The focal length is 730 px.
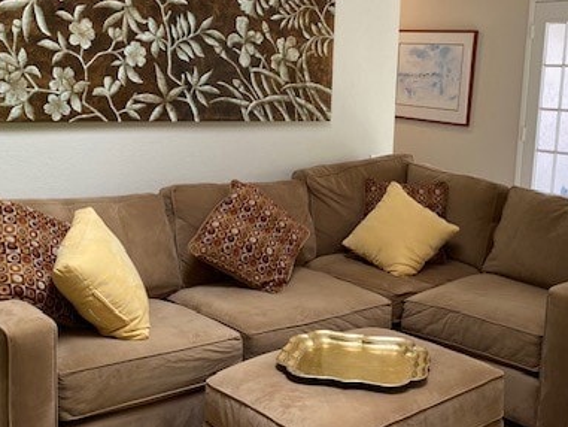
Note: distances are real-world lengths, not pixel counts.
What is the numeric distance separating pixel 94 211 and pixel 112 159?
1.66 ft

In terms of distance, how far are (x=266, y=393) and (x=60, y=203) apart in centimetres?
121

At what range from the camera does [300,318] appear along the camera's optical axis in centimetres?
280

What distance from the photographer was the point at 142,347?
243cm

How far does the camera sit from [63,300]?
2.53 m

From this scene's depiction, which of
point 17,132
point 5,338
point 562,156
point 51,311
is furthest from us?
point 562,156

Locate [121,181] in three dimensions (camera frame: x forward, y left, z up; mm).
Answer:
(3335, 726, 146)

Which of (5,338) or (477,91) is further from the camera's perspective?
(477,91)

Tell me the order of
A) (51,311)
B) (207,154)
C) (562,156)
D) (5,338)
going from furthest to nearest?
(562,156) > (207,154) > (51,311) > (5,338)

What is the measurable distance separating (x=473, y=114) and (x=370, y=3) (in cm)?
191

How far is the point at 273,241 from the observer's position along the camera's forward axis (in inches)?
123

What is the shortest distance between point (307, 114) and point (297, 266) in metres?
0.90

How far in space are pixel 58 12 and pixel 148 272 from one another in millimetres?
1100

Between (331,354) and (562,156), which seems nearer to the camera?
(331,354)

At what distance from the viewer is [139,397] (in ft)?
7.82

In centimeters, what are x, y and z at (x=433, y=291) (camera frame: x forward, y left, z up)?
(314, -65, -34)

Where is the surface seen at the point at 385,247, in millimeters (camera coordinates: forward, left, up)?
(3476, -489, -161)

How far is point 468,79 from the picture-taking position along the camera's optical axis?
567 cm

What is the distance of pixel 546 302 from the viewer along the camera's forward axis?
2725 millimetres

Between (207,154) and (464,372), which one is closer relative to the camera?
(464,372)

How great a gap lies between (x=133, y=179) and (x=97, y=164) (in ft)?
0.63

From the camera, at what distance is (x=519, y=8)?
5253mm

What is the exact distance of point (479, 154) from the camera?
5694 mm
